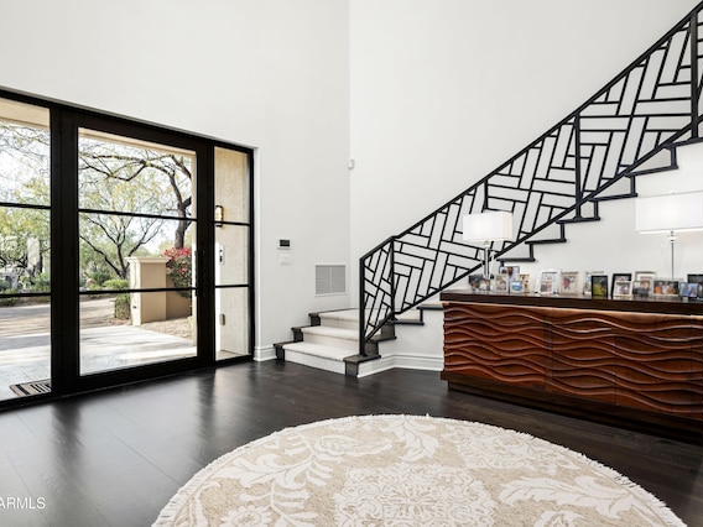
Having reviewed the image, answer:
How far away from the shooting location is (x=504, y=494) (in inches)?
81.3

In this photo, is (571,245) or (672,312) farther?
(571,245)

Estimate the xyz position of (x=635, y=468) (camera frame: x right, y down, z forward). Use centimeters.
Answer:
(159, 115, 235)

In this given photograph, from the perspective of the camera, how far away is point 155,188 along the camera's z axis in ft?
14.6

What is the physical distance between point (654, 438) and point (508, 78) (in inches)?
159

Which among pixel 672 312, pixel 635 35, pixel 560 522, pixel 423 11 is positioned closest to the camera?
pixel 560 522

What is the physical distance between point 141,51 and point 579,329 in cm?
468

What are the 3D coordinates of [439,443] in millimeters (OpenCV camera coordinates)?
(565, 1149, 2684)

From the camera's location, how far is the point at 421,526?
1818 mm

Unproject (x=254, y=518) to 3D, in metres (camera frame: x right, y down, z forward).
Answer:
(-0.43, 1.13, 1.87)

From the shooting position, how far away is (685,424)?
2725 millimetres

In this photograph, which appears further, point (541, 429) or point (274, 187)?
point (274, 187)

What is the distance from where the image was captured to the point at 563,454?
250cm

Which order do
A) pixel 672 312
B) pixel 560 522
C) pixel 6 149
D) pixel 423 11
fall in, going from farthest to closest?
pixel 423 11 → pixel 6 149 → pixel 672 312 → pixel 560 522

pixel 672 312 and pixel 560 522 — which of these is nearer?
pixel 560 522

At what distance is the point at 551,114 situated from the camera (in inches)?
186

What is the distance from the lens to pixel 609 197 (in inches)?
138

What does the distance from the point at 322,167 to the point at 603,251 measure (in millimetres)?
3731

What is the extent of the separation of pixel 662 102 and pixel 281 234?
4.28m

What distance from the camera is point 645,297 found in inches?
120

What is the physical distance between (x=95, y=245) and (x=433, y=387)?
11.4 ft

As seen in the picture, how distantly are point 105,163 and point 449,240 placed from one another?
3902 millimetres

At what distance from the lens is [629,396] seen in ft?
9.68
